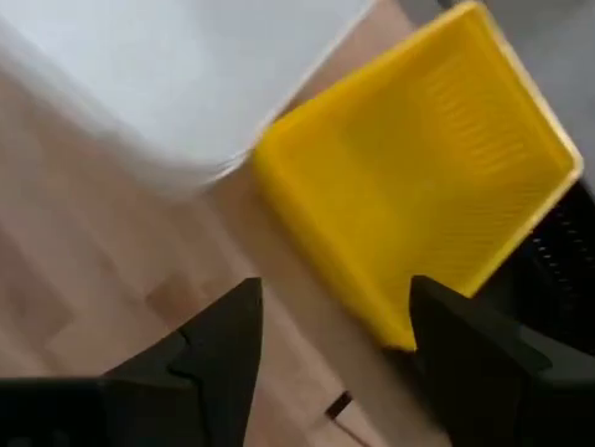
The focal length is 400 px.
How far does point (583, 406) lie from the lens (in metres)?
0.049

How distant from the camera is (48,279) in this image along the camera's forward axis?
320 mm

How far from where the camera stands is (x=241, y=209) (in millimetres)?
381

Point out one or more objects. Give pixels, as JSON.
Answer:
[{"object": "yellow basket", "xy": [431, 186]}]

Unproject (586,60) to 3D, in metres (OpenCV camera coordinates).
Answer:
(1.330, -0.749, 1.814)

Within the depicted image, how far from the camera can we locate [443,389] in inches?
3.38

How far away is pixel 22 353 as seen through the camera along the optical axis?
30.7cm

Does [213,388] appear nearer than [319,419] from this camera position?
Yes

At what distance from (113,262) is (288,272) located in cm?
15.4

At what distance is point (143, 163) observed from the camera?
1.169 feet

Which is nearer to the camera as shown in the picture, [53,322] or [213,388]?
[213,388]

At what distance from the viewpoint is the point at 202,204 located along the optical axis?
1.214 feet

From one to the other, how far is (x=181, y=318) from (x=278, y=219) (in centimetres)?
12.5

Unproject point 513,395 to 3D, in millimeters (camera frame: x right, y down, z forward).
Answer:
(34, 27, 62)

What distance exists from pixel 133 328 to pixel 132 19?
0.915ft

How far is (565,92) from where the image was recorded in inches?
68.03

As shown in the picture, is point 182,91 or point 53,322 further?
point 182,91

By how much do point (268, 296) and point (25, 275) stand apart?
197 mm
